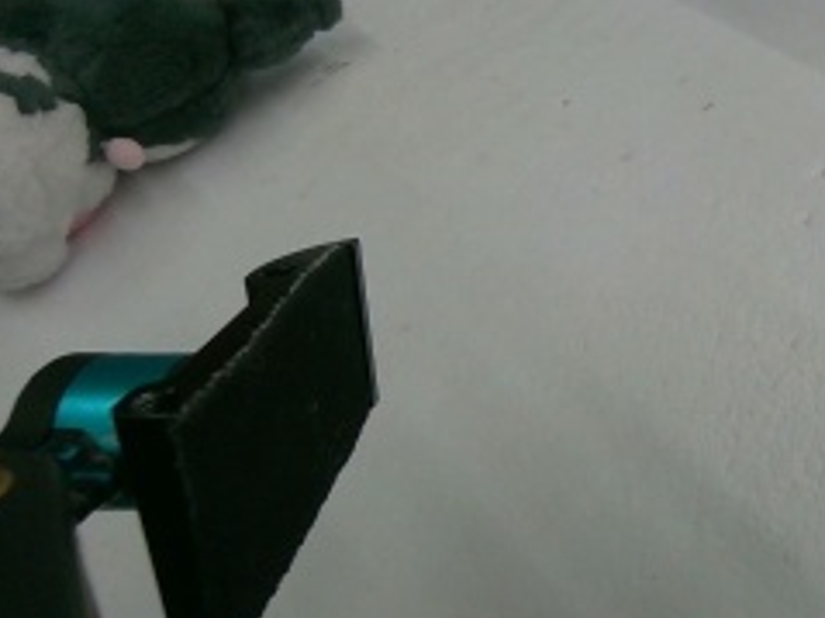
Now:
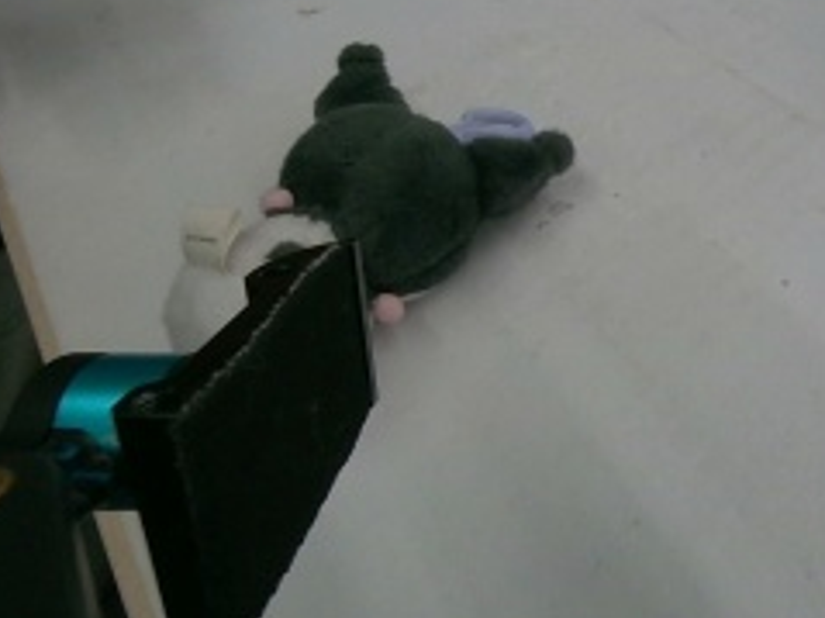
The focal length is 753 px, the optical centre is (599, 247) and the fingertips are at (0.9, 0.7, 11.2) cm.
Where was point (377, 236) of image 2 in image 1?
[96, 68]
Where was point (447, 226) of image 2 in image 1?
[184, 61]
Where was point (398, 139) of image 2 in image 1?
out of view
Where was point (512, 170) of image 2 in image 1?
[265, 14]
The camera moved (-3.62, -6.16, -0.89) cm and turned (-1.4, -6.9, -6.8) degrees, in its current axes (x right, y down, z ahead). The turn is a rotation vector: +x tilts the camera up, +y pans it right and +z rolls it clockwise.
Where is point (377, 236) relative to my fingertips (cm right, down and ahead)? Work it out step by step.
Same point in image 1: (96, 68)
Lens distortion: small
Corrected for the turn = (96, 68) rotated by (1.4, 6.9, 6.8) degrees = (238, 11)
Shift in y = 11 - 236 = -225 px
Pixels from centre = 11 - 247 = -236 px
Depth = (focal length * move down - pixels from centre * move ahead) / shift = (753 * (-6.16) - (-236) * (-0.89)) / (-225) = (-4638.48 - 210.04) / (-225) = -4848.52 / (-225) = 21.5 cm
Right of the camera = (x - centre x) * depth / focal length = (377 - 599) * 21.5 / 753 = -6.3 cm
Down from the camera = (y - centre y) * depth / focal length = (236 - 247) * 21.5 / 753 = -0.3 cm
Offset = (right, down, depth) - fingertips = (-6.3, -0.3, 21.5) - (0.9, 0.7, 11.2) = (-7.2, -1.0, 10.3) cm
Would closing now pinch that exact spot? no
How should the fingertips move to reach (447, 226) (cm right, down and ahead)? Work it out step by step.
Same point in image 1: (184, 61)
Lens distortion: small
Corrected for the turn = (184, 61) rotated by (1.4, 6.9, 6.8) degrees = (317, 12)
Shift in y = 12 - 226 = -214 px
Pixels from centre = 12 - 247 = -235 px
Depth = (focal length * move down - pixels from centre * move ahead) / shift = (753 * (-6.16) - (-235) * (-0.89)) / (-214) = (-4638.48 - 209.15) / (-214) = -4847.63 / (-214) = 22.7 cm
Right of the camera = (x - centre x) * depth / focal length = (447 - 599) * 22.7 / 753 = -4.6 cm
Down from the camera = (y - centre y) * depth / focal length = (226 - 247) * 22.7 / 753 = -0.6 cm
Offset = (right, down, depth) - fingertips = (-4.6, -0.6, 22.7) - (0.9, 0.7, 11.2) = (-5.5, -1.3, 11.5) cm
Would closing now pinch that exact spot? no
